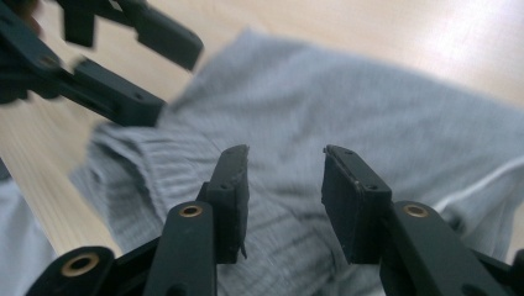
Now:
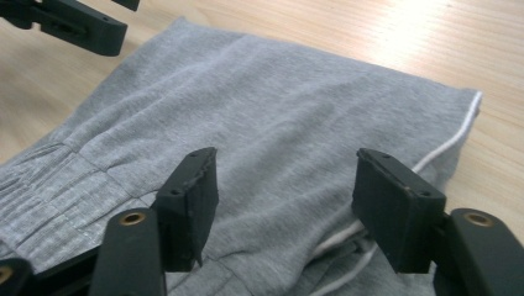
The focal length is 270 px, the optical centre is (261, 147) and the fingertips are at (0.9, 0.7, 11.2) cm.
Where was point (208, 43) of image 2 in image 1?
[271, 56]
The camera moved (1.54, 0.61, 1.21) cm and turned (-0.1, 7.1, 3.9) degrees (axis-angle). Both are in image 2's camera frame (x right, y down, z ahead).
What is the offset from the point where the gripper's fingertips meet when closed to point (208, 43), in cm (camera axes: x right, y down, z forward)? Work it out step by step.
Match in image 1: (271, 56)
Lens distortion: small
Without the rotation = (271, 56) rotated by (0.1, -7.1, -3.9) degrees = (231, 56)
Shift in x = 231 − 208 = 23 px
Pixels from centre = 231 − 261 = -30 px
Depth = (focal length × move right − pixels from centre × move ahead) / shift = (270 × 1.54 − (-30) × 1.21) / 23 = (415.8 − (-36.3)) / 23 = 452.1 / 23 = 19.7 cm
Right of the camera = (x − centre x) × depth / focal length = (208 − 261) × 19.7 / 270 = -3.9 cm
Down from the camera = (y − centre y) × depth / focal length = (43 − 147) × 19.7 / 270 = -7.6 cm
From the fingertips = (right, down, depth) − fingertips = (-3.9, -7.6, 19.7) − (0.9, 0.7, 11.2) = (-4.8, -8.3, 8.5) cm
Between the fingers? no
